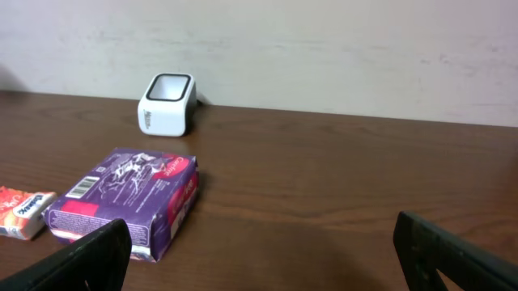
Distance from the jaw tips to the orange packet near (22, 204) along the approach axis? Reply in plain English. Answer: Looking down the gripper's axis, the fingertips are behind the orange packet near (22, 204) by 156 millimeters.
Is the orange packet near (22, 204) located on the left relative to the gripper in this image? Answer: yep
